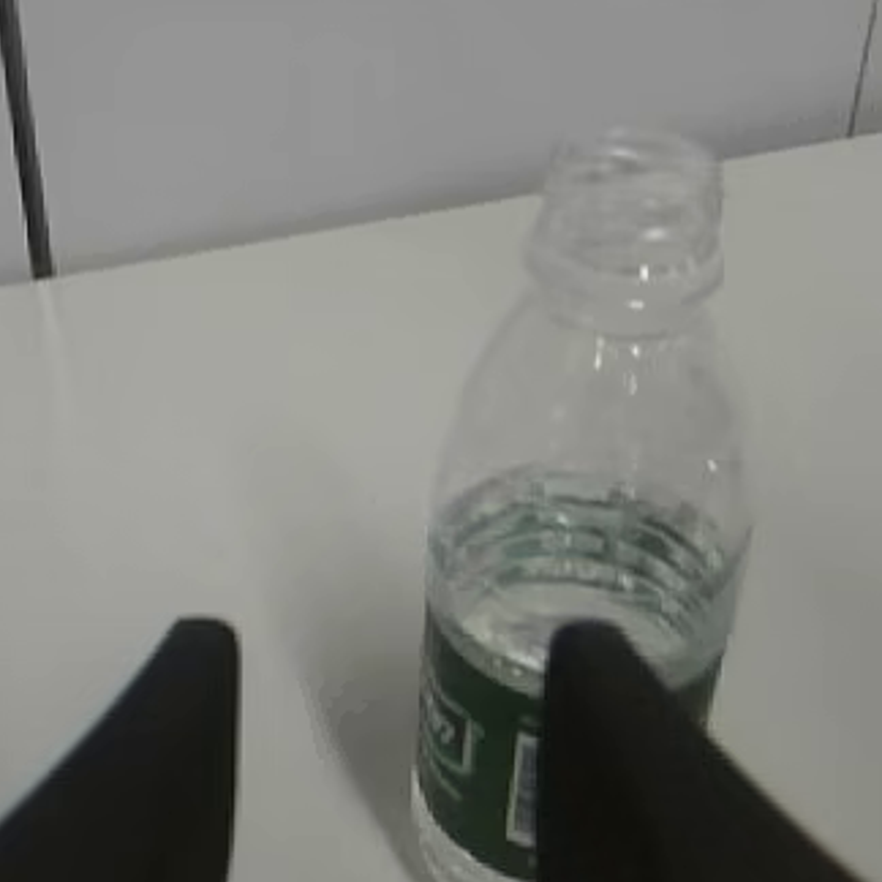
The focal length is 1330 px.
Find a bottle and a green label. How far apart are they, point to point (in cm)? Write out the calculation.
Bottle: at (589, 480), depth ≈ 23.6 cm
Green label: at (475, 720), depth ≈ 24.8 cm
Gap in the image plane ≈ 4.9 cm
Depth gap = 24.8 − 23.6 = 1.2 cm
Distance = √(gap in the image plane² + depth gap²) = √(4.9² + 1.2²) = 5.0 cm
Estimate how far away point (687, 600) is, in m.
0.240
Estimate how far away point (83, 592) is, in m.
0.376
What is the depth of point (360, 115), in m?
0.569
